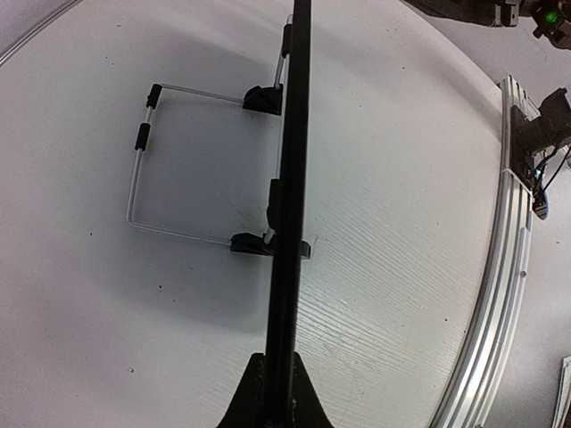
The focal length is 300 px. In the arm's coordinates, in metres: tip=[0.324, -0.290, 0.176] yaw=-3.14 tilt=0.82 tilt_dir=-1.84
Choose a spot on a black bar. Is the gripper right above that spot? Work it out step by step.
Black bar: at (282, 320)
Where the gripper would land: (225, 330)
Offset right in the picture ≈ -0.009 m (measured parallel to the ground, though from here the point appears right of the landing spot)
Offset up in the picture ≈ 0.015 m
Picture right, in the arm's axes = (cos(yaw), sin(yaw)) = (cos(-3.14), sin(-3.14)) = (-1.000, -0.002)
Picture up, in the arm's axes = (-sin(yaw), cos(yaw)) = (0.002, -1.000)
Move = offset right × picture right + offset up × picture up = -0.009 × (-1.000, -0.002) + 0.015 × (0.002, -1.000) = (0.009, -0.015) m
Goal = tip + move = (0.324, -0.290) + (0.009, -0.015) = (0.333, -0.305) m
Length of the move = √(0.009² + (-0.015)²) = 0.017 m
Lined up (within 0.02 m)? 0.017 < 0.02, so yes
